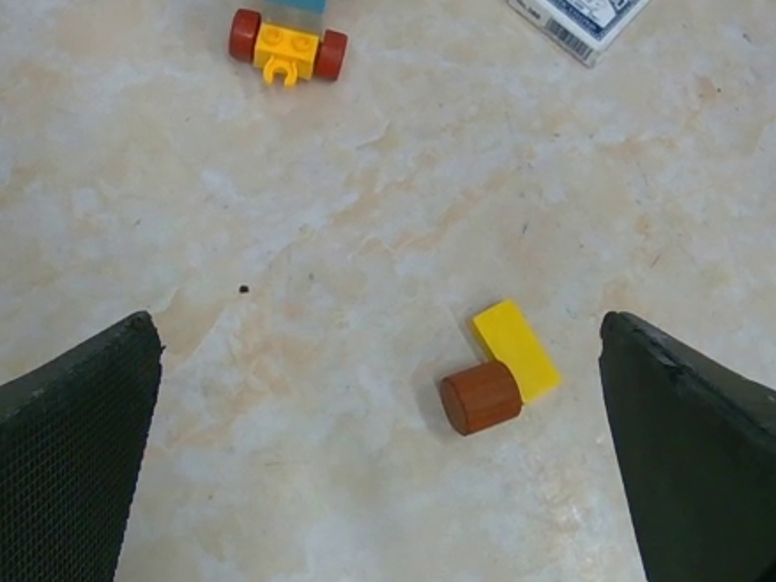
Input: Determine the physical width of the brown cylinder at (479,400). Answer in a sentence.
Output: The estimated width of the brown cylinder at (479,400) is 0.035 metres.
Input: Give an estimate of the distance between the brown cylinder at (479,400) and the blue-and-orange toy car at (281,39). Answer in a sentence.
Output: A string stretched from the brown cylinder at (479,400) to the blue-and-orange toy car at (281,39) would measure 0.211 metres.
